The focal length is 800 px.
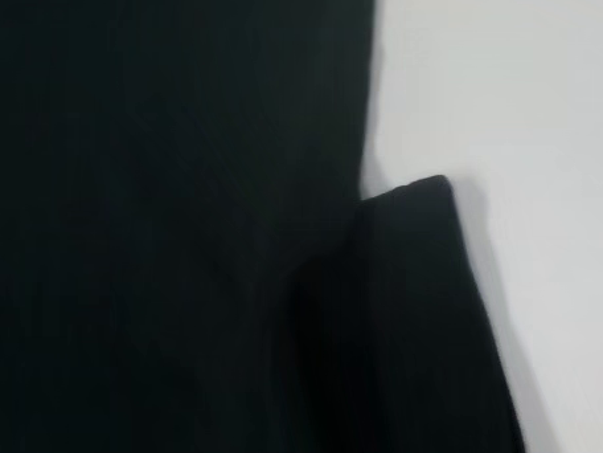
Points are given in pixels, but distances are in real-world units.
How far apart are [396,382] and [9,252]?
0.17m

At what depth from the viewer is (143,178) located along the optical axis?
29.7 cm

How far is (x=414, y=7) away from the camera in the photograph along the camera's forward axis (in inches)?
10.94

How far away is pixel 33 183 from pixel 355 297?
15.1 cm

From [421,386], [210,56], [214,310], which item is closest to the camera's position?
[421,386]

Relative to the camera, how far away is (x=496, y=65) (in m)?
0.26

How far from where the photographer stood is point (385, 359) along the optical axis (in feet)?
0.75

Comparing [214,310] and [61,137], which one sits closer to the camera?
[214,310]

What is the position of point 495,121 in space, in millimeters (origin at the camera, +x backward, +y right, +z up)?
(-248, 59, 32)

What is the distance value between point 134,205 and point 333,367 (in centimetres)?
10.5

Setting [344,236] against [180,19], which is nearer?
[344,236]

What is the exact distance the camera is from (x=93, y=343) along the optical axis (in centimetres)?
27.6

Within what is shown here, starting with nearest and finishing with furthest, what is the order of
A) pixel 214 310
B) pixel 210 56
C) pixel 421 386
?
pixel 421 386, pixel 214 310, pixel 210 56

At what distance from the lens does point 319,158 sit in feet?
0.88

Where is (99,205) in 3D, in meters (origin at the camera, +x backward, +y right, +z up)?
(-0.300, -0.076, 0.008)

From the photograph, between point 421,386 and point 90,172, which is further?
point 90,172

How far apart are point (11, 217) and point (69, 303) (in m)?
0.05

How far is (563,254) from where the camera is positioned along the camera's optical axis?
0.732ft

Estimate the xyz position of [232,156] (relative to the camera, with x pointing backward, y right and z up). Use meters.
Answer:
(-0.284, -0.025, 0.025)

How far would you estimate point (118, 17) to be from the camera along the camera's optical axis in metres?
0.34

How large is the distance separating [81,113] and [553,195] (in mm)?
189

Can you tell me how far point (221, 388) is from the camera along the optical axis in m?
0.25

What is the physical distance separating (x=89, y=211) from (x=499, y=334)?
16.0 centimetres
